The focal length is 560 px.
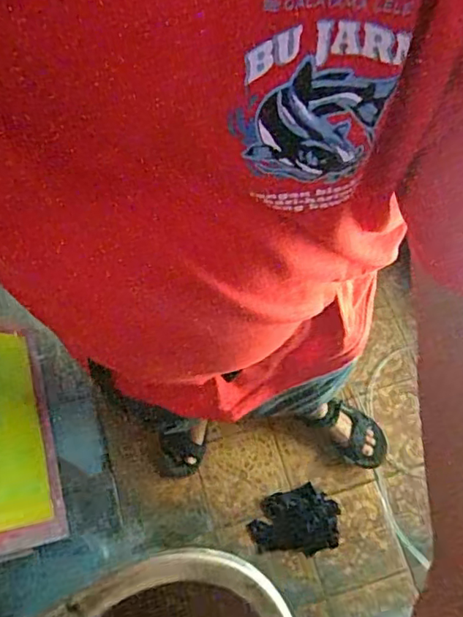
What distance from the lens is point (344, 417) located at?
1290mm

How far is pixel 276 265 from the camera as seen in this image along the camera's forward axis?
1.096 ft

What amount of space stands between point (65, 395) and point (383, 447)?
0.77 m

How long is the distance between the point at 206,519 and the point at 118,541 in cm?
20.3

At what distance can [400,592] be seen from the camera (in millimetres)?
1195

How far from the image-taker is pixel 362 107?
8.57 inches

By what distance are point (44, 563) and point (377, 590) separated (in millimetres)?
722

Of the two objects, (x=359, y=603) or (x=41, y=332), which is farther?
(x=41, y=332)

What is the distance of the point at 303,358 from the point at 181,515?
0.85 m

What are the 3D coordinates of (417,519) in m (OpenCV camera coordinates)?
(0.416, 0.472, 1.275)

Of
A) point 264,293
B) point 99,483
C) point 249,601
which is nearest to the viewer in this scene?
point 264,293

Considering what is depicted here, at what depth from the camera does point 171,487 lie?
51.61 inches

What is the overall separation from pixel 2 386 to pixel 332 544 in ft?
2.69

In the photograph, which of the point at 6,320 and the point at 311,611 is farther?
the point at 6,320

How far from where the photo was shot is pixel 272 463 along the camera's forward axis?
1.32 metres

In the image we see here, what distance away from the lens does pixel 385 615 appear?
1172 millimetres

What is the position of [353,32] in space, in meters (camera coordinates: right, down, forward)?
(0.043, -0.096, 0.193)

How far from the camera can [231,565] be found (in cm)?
94.9

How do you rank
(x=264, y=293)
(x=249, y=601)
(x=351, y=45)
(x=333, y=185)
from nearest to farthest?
(x=351, y=45) → (x=333, y=185) → (x=264, y=293) → (x=249, y=601)

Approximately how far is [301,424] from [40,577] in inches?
26.33

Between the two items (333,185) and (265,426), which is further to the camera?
(265,426)

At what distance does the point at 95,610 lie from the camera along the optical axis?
95.1cm

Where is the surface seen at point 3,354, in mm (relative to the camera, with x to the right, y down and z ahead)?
(-537, 107, 1321)
